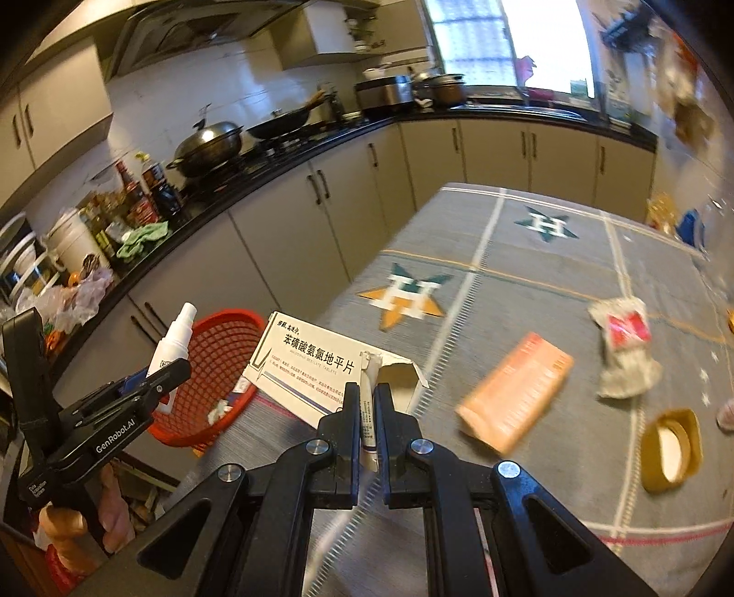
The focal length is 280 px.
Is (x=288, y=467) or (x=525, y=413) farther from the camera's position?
(x=525, y=413)

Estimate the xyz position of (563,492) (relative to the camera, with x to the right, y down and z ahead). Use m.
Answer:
(0.147, 0.127, 0.135)

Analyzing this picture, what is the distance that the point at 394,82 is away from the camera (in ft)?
3.797

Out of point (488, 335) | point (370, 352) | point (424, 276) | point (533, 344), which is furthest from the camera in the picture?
point (424, 276)

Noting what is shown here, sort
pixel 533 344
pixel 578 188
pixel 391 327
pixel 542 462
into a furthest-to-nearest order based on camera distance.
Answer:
pixel 578 188 > pixel 391 327 > pixel 533 344 > pixel 542 462

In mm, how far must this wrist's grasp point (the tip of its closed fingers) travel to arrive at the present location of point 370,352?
20

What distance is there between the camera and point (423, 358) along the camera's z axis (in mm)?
252

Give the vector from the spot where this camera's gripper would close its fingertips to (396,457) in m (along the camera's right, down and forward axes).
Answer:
(0.009, 0.004, -0.055)

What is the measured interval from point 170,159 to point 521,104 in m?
1.935

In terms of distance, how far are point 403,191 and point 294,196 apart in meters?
0.843

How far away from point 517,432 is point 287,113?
4.341 ft

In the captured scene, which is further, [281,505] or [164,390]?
[164,390]

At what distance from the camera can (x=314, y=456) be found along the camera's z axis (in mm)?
72

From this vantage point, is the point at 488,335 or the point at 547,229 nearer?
the point at 488,335

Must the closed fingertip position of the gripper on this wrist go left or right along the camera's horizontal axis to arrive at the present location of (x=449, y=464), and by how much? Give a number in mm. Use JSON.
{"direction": "right", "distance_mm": 23}

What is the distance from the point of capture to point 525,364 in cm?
19.4

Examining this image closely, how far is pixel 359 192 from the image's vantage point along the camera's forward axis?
1.245 metres

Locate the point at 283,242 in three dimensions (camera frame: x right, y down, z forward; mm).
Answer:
(-285, -272, 973)

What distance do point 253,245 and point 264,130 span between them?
25.08 inches

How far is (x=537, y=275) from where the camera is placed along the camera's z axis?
290 mm

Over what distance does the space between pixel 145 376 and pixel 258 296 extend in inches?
30.71

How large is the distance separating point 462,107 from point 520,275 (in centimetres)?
151.5

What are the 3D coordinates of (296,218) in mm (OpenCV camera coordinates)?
(-246, -366, 986)

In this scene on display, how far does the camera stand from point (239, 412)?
24.4cm

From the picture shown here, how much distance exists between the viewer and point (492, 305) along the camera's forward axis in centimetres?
27.6

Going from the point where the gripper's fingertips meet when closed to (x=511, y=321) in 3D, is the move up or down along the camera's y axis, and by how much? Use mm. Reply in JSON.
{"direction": "up", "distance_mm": 32}

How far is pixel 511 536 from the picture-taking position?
0.135ft
